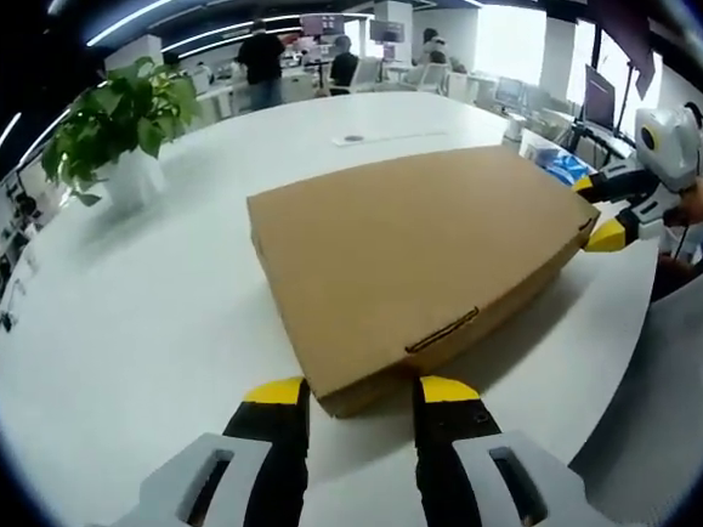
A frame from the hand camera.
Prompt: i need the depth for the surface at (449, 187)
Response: Depth: 0.173 m.

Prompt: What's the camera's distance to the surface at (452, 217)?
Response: Roughly 0.148 m.

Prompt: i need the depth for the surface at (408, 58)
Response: About 2.992 m from the camera.

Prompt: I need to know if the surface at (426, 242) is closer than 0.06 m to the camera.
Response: no

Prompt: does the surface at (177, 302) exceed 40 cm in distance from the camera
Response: no

